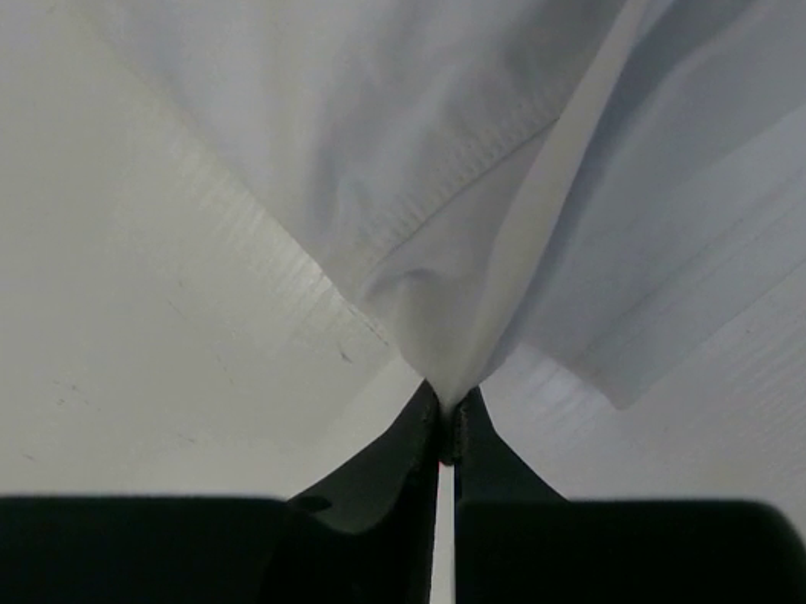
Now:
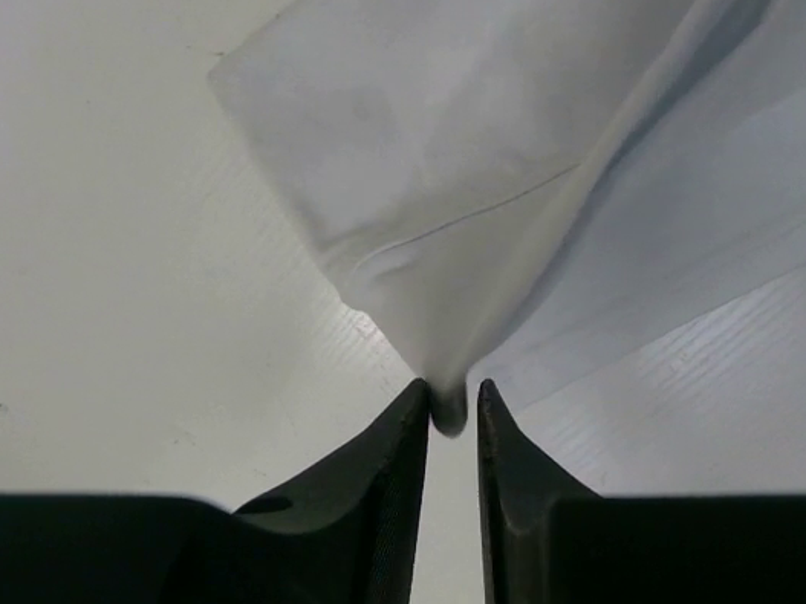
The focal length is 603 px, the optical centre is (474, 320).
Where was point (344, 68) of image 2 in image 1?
out of view
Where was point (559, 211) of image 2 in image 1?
[627, 11]
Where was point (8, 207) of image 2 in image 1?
out of view
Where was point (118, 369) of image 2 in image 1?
out of view
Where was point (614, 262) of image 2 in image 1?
[708, 97]
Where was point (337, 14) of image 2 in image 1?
out of view
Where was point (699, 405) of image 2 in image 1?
out of view
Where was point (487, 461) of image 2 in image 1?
on the gripper
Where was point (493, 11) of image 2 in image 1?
out of view
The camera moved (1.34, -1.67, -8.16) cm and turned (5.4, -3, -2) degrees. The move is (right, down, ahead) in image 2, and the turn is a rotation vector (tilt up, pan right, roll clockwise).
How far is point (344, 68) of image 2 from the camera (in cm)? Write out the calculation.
In image 1: out of view, so can't triangulate
Depth by eye ≈ 22.2 cm
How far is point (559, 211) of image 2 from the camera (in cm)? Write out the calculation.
In image 1: (627, 11)
Lens distortion: small
Without the rotation = (627, 11) rotated by (-5.4, 3, 2) degrees = (663, 82)
Disparity in y = 82 − 211 = -129 px
Pixels from centre = 82 − 320 = -238 px
Depth = (focal length × move down − pixels from centre × move ahead) / disparity = (603 × (-1.67) − (-238) × (-8.16)) / (-129) = (-1007.01 − 1942.08) / (-129) = -2949.09 / (-129) = 22.9 cm
